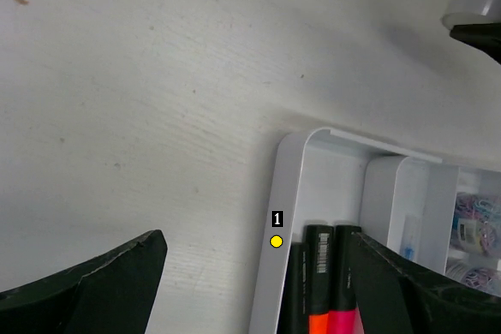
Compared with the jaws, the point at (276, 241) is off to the right.
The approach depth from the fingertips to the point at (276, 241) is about 5 cm.
